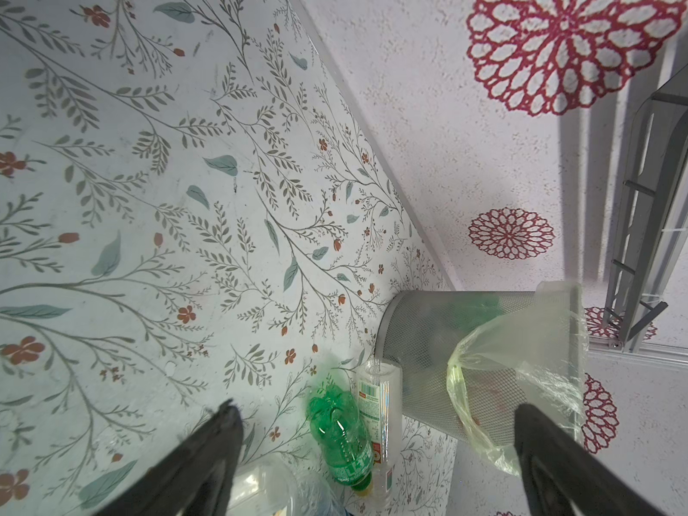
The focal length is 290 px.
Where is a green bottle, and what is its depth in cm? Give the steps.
Position in the image: (336, 425)
Edge pixels: (320, 446), (365, 429)
Size in pixels = √((365 − 320)² + (446 − 429)²) = 48 px
Actual size ≈ 5.7 cm
Distance = focal length × actual size / size in pixels = 290 × 5.7 / 48 = 34.4 cm
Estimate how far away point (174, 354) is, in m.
0.246
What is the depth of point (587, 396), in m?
0.800
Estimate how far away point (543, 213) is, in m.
0.547
